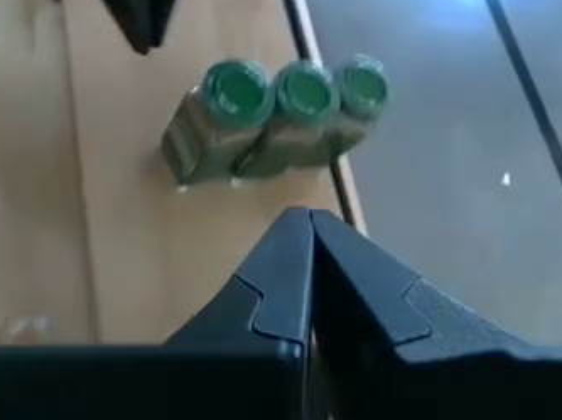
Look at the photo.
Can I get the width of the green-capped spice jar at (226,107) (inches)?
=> 2.1 in.
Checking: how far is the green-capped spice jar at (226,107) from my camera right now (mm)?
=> 315 mm.
